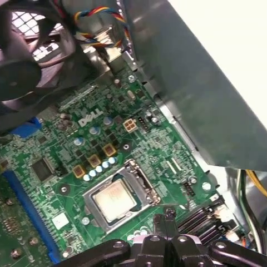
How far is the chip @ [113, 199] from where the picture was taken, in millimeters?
I'd say 213 mm.

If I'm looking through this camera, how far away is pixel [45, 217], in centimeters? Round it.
Maybe 22 cm.

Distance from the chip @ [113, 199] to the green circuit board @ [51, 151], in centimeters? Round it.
Straight line: 8 cm.

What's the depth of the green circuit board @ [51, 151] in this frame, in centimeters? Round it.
Its depth is about 23 cm.

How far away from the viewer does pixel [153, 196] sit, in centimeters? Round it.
Roughly 21 cm from the viewpoint.

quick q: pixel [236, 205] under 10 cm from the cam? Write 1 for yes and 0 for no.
0

